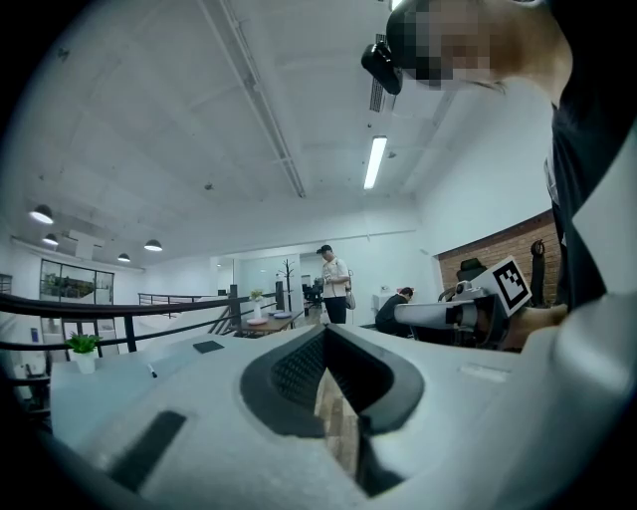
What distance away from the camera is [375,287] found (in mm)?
3311

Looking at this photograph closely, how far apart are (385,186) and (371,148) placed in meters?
1.890

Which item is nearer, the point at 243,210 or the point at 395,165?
the point at 395,165

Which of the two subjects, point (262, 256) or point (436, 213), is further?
point (262, 256)

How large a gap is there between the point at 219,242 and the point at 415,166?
5327 mm

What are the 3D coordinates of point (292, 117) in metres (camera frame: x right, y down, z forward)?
(-0.475, -2.021, 1.772)

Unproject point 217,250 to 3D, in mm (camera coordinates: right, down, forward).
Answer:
(-3051, -46, 3786)

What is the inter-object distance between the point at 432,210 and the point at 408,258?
1269 millimetres

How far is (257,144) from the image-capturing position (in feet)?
7.571

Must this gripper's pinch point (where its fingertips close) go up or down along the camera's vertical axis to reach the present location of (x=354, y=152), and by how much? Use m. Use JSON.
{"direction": "up", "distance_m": 2.021}

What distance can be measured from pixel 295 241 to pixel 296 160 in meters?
1.844

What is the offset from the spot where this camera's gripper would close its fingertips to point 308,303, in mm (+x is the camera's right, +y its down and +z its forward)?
(-689, 2151, 6131)

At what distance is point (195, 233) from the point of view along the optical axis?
3.919 meters

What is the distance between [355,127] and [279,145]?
1348mm

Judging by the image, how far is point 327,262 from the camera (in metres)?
2.414

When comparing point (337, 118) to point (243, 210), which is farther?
point (243, 210)

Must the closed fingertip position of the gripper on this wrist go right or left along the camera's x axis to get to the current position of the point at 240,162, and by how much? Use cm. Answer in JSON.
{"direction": "left", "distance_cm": 175.4}

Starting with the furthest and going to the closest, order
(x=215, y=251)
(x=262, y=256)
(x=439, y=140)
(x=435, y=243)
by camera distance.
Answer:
1. (x=262, y=256)
2. (x=215, y=251)
3. (x=435, y=243)
4. (x=439, y=140)

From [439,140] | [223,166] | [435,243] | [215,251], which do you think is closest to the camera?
[439,140]

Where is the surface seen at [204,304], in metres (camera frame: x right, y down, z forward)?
(-1.256, 0.550, 1.292)

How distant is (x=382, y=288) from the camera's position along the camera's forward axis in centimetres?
322.9

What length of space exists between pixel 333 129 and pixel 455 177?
2.369m

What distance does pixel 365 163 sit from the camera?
292.2 cm

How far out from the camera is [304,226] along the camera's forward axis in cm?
371.8

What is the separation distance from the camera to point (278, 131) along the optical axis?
187.9 cm

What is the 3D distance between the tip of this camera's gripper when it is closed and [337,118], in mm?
2809

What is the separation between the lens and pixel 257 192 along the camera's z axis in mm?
3678
